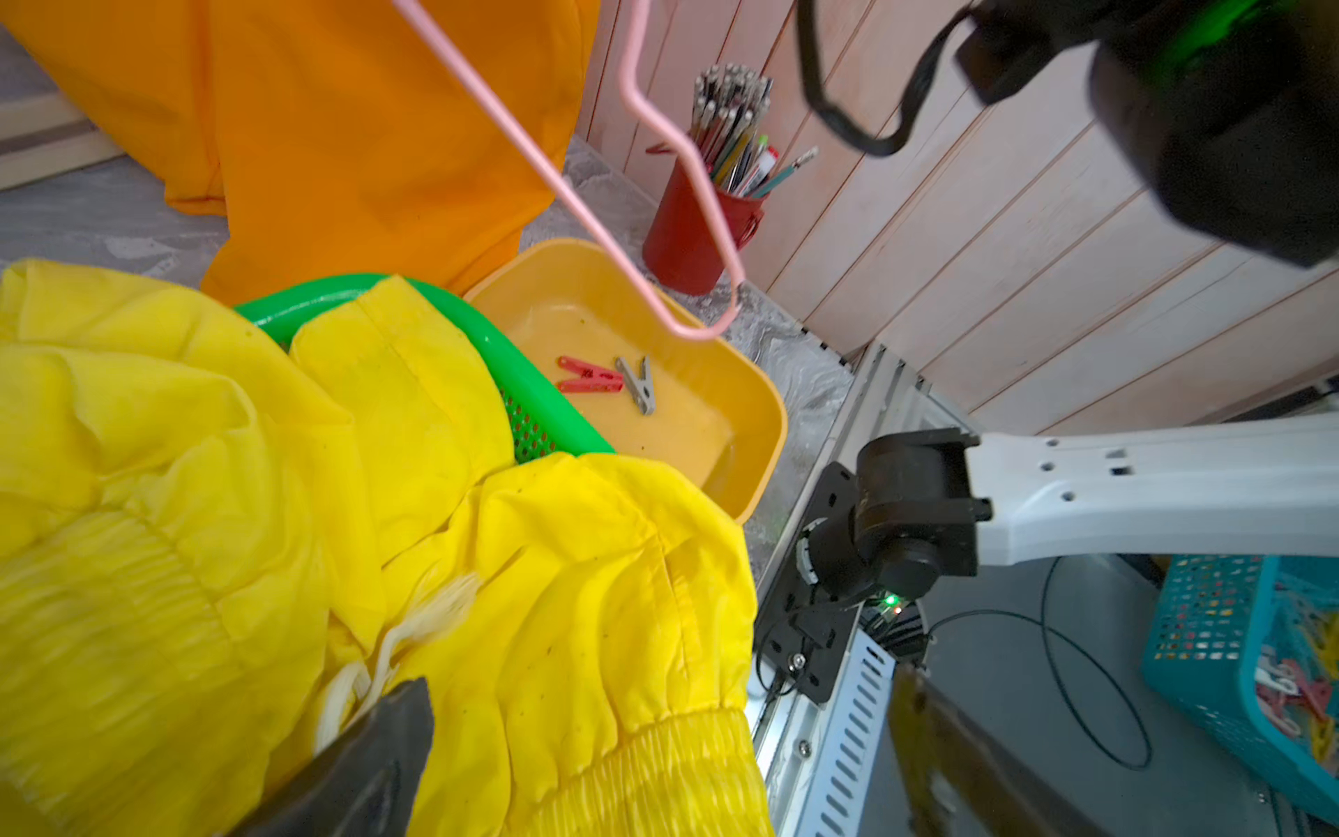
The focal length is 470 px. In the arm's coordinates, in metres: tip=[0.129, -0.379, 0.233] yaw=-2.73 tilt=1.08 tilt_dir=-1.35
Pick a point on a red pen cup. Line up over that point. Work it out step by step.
Red pen cup: pixel (681, 254)
Going straight down, the gripper lands at: (560, 724)
Error right in the image ≈ 0.088 m
Error up in the image ≈ 0.386 m
Image right, in the arm's axes = (cos(yaw), sin(yaw)) = (cos(-2.73), sin(-2.73)) = (-0.916, -0.400)
Image up, in the arm's axes = (-sin(yaw), cos(yaw)) = (0.400, -0.916)
Move = error right × image right + error up × image up = 0.088 × (-0.916, -0.400) + 0.386 × (0.400, -0.916) = (0.074, -0.389) m
New position = tip + move = (0.129, -0.379) + (0.074, -0.389) = (0.203, -0.768) m
Distance to move = √(0.074² + (-0.389)²) = 0.396 m
Lined up before moving (within 0.02 m)? 0.396 ≥ 0.02, so no
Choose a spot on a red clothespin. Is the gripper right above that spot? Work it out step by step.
Red clothespin: pixel (597, 379)
Going straight down, the gripper lands at: (560, 724)
Error right in the image ≈ 0.019 m
Error up in the image ≈ 0.236 m
Image right, in the arm's axes = (cos(yaw), sin(yaw)) = (cos(-2.73), sin(-2.73)) = (-0.916, -0.400)
Image up, in the arm's axes = (-sin(yaw), cos(yaw)) = (0.400, -0.916)
Move = error right × image right + error up × image up = 0.019 × (-0.916, -0.400) + 0.236 × (0.400, -0.916) = (0.077, -0.224) m
New position = tip + move = (0.129, -0.379) + (0.077, -0.224) = (0.206, -0.603) m
Distance to move = √(0.077² + (-0.224)²) = 0.237 m
Lined up (within 0.02 m)? 0.237 ≥ 0.02, so no
